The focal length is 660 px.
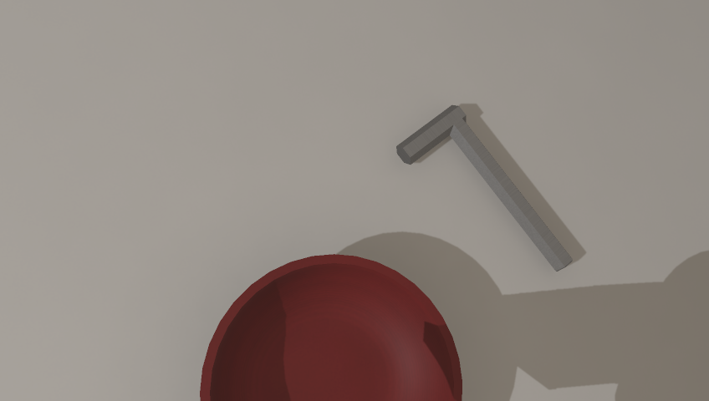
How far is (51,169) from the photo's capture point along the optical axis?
0.227 metres

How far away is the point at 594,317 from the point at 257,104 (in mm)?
155

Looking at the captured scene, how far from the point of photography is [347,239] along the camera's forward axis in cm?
24.5

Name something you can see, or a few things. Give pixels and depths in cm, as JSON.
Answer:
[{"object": "bowl", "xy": [332, 338], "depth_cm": 23.2}, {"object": "hex key", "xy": [489, 172], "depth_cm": 25.6}]

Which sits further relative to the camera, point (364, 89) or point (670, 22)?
point (670, 22)

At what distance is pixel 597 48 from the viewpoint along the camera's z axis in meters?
0.288

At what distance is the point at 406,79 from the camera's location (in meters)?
0.264

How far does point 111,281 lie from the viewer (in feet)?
0.735

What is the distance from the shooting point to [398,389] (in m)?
0.233

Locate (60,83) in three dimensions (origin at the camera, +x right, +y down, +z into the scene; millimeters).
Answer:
(-104, -42, 234)

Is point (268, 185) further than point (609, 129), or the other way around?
point (609, 129)

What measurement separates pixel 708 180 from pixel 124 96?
0.243 m

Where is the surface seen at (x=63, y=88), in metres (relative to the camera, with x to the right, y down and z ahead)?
(-0.103, -0.040, 0.234)

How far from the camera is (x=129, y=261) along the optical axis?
227 millimetres

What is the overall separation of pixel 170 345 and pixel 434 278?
0.322 ft

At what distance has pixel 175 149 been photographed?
23.8 centimetres

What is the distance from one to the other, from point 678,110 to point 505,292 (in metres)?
0.118

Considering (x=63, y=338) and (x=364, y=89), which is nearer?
(x=63, y=338)
